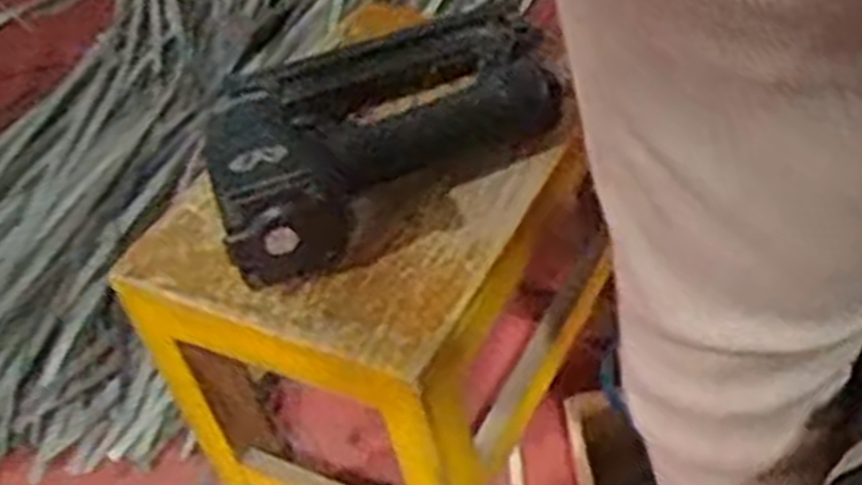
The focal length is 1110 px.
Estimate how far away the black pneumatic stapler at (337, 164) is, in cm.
63.5
